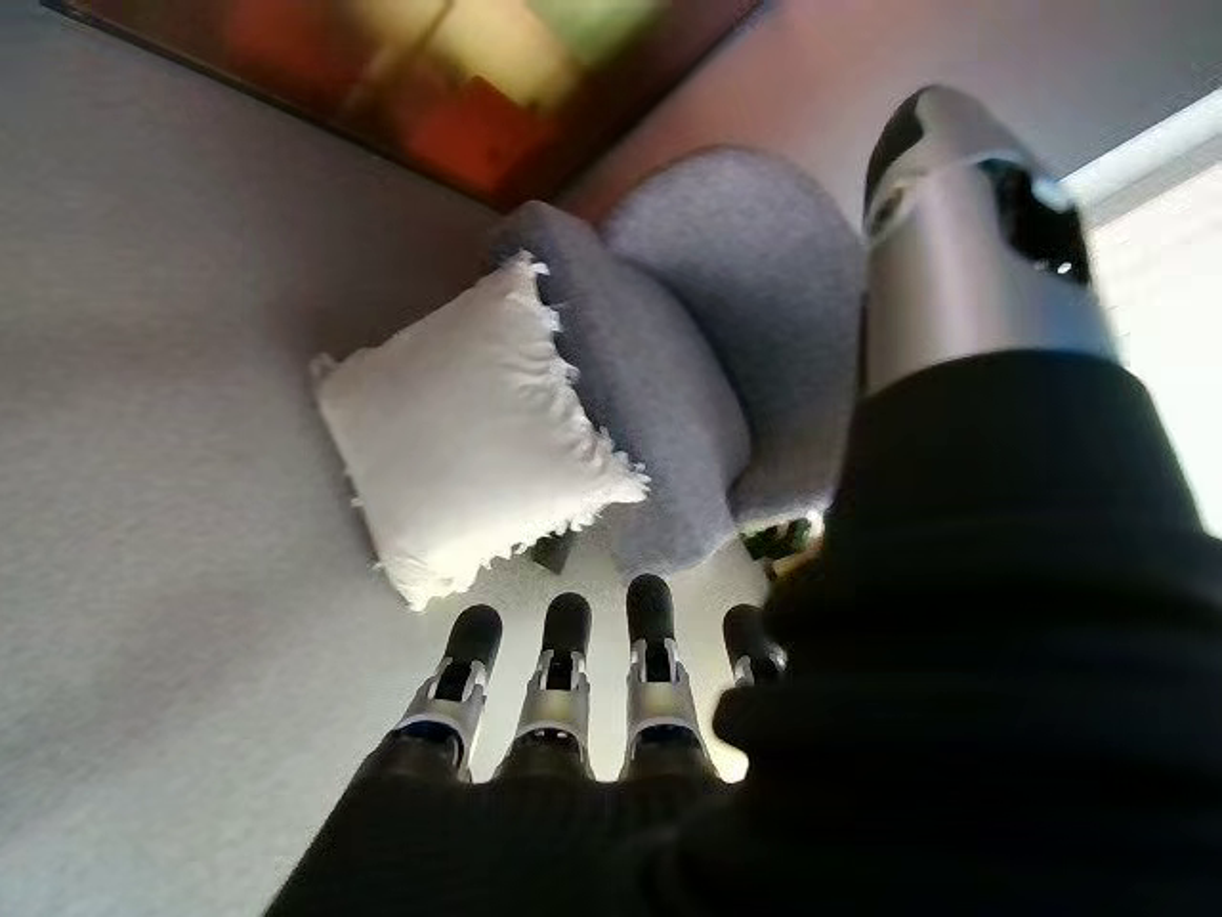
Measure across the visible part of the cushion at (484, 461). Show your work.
True size ≈ 33.3 cm
Edges: (416, 326), (526, 544)
Apparent size = √((526 − 416)² + (544 − 326)²) = 244 px
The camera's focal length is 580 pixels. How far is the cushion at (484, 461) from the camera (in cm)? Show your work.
Distance from the camera = focal length × true size / apparent size = 580 × 33.3 / 244 = 79.2 cm
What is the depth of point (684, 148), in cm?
144.3
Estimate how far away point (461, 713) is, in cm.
9.4
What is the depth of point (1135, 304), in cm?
147.1
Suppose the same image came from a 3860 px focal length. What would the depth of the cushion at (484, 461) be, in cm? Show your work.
Distance from the camera = focal length × true size / apparent size = 3860 × 33.3 / 244 = 526.8 cm
